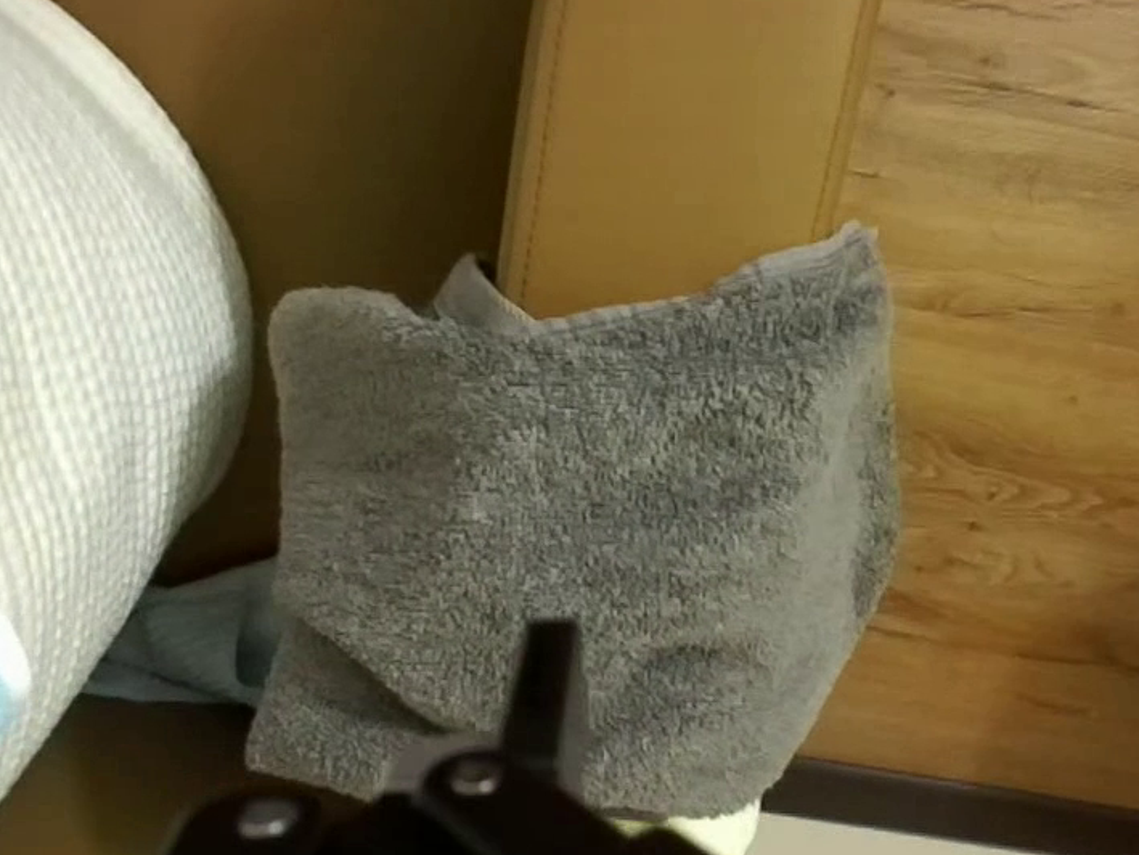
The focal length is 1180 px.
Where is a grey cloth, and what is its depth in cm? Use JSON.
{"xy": [612, 468], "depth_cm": 36.0}
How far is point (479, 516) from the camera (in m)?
0.351
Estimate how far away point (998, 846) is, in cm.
116.7
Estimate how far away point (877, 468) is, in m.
0.445
